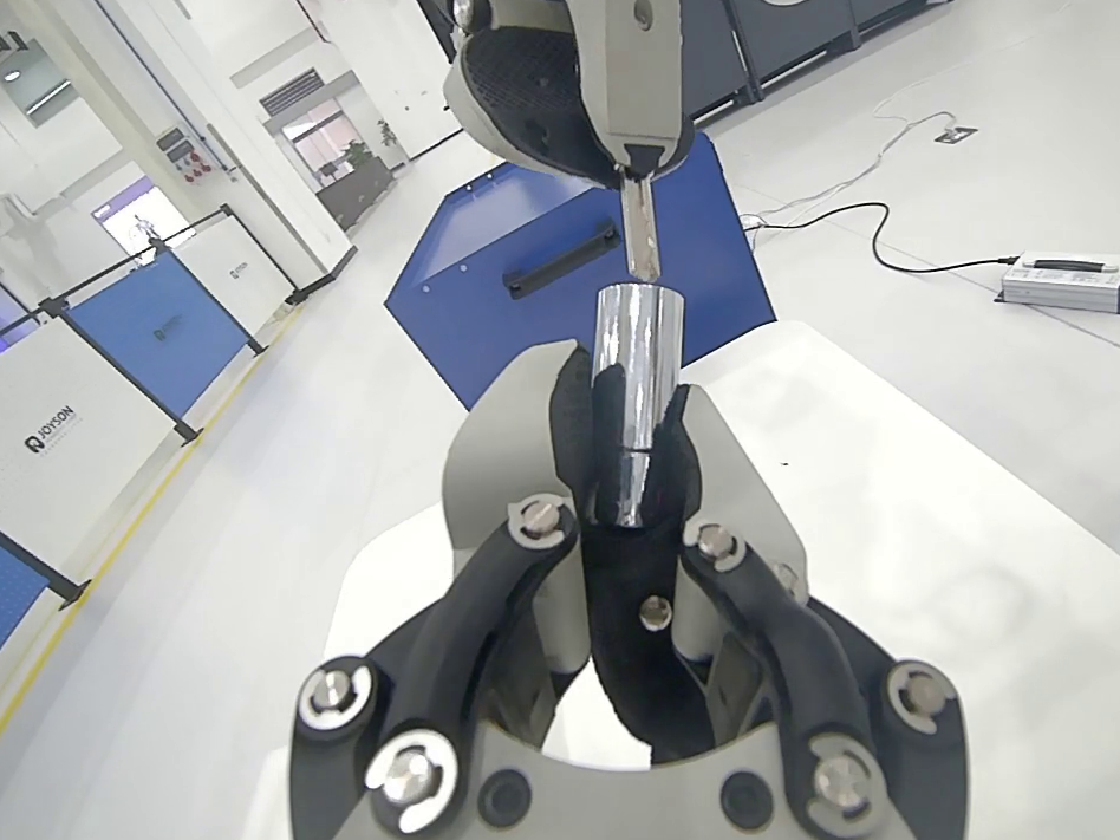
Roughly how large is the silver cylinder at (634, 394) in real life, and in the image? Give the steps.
Real size ≈ 4.9 cm
Endpoints: (626, 526), (641, 284)
Apparent size = √((641 − 626)² + (526 − 284)²) = 242 px
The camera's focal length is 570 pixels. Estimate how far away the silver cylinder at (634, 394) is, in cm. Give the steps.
Distance = focal length × real size / apparent size = 570 × 4.9 / 242 = 11.5 cm
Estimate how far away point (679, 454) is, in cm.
10.8
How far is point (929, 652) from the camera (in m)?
0.31
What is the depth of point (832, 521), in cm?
41.3
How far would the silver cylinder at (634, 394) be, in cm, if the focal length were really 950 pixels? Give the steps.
Distance = focal length × real size / apparent size = 950 × 4.9 / 242 = 19.2 cm
